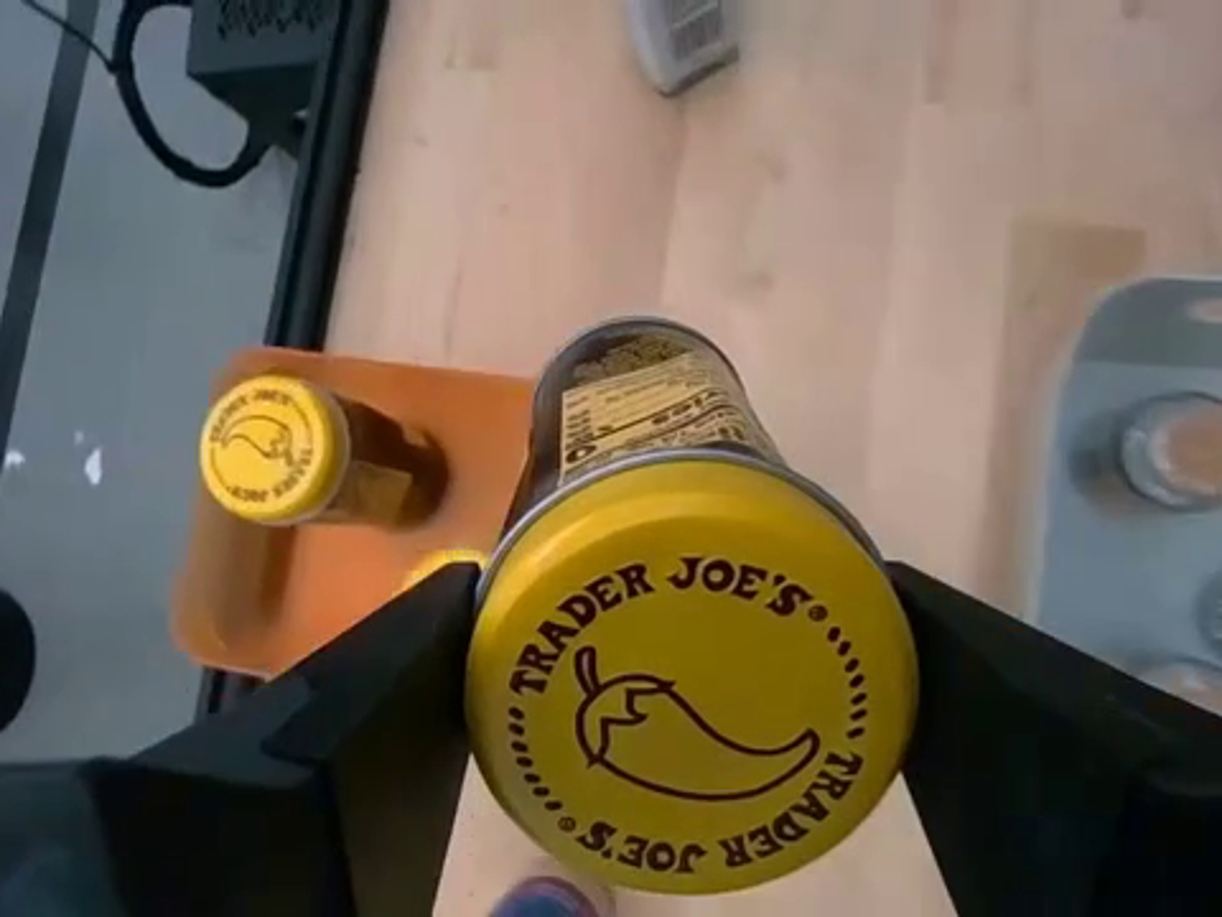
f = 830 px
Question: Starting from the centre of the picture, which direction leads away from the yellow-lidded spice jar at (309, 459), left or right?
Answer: right

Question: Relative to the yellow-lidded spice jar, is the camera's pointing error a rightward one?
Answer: yes

